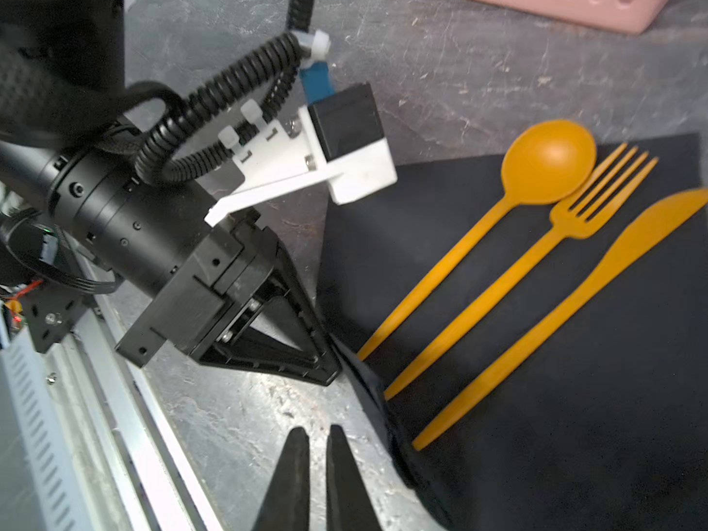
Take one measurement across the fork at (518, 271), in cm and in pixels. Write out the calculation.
Actual span ≈ 18.6 cm
Opposite edges: (385, 396), (647, 152)
Apparent span = √((647 - 385)² + (396 - 152)²) = 358 px
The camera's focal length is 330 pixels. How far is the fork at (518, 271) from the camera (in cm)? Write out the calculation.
Depth = focal length × actual span / apparent span = 330 × 18.6 / 358 = 17.1 cm
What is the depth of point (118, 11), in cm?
10.1
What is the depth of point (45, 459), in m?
0.272
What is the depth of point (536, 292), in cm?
17.5
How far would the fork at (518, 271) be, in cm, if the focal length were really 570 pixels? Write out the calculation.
Depth = focal length × actual span / apparent span = 570 × 18.6 / 358 = 29.6 cm
